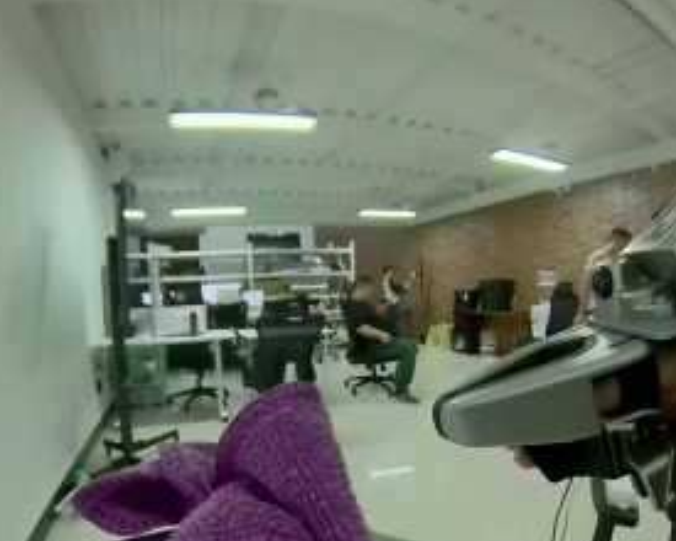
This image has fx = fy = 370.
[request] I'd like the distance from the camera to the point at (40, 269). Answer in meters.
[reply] 1.57
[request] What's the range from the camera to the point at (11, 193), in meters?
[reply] 1.25
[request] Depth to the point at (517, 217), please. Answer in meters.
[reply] 6.04
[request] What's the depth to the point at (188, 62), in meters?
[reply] 2.62
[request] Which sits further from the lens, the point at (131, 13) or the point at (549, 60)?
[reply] point at (549, 60)
